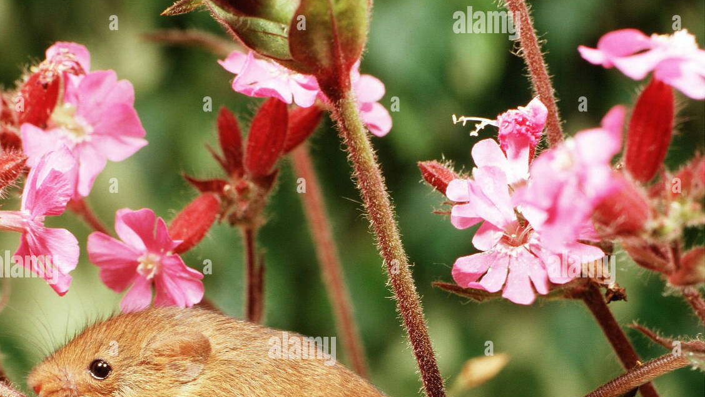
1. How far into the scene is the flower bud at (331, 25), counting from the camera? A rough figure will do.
0.18 m
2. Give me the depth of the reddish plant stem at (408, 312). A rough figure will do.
0.19 m
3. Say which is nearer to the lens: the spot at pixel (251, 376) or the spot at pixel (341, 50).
The spot at pixel (341, 50)
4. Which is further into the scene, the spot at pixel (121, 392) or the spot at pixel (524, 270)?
The spot at pixel (121, 392)
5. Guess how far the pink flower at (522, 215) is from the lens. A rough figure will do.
0.20 m
